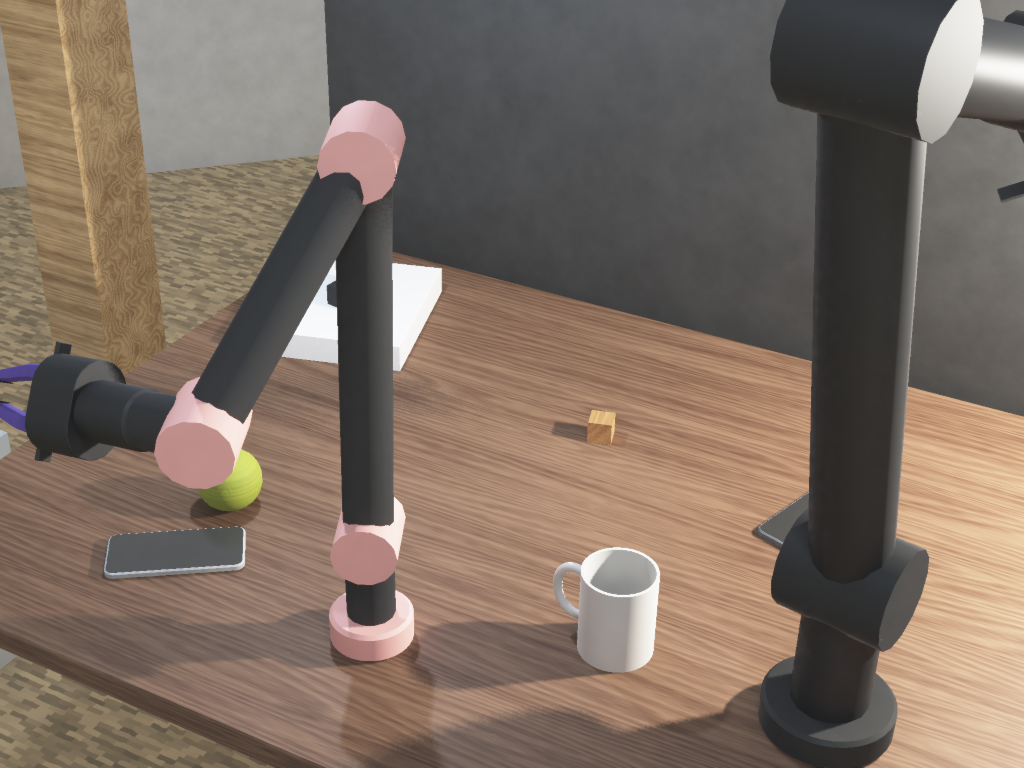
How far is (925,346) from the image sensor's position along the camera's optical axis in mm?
2017

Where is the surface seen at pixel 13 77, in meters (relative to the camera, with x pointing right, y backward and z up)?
(-0.909, -2.738, 0.559)

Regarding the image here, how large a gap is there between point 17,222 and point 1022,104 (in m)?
3.89

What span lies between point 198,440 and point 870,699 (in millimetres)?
688

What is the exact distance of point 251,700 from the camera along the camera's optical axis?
1489 mm

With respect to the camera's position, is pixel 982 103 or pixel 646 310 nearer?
pixel 982 103

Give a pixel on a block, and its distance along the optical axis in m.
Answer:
(601, 427), 1.879 m

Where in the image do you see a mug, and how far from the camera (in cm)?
(612, 618), 149.7 cm

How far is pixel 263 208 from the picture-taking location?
4.67m

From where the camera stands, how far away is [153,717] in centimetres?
277.1

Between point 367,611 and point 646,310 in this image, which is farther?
point 646,310

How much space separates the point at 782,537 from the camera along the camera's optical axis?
5.641 ft

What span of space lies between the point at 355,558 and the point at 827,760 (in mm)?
491

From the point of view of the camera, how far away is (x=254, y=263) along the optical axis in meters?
4.35

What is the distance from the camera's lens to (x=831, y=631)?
1.37 m

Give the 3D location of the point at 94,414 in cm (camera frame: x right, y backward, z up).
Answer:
(-36.1, -129.9, -2.6)

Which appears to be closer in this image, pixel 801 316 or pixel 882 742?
pixel 882 742

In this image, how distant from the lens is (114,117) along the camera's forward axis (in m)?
2.81

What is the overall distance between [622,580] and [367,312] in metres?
0.43
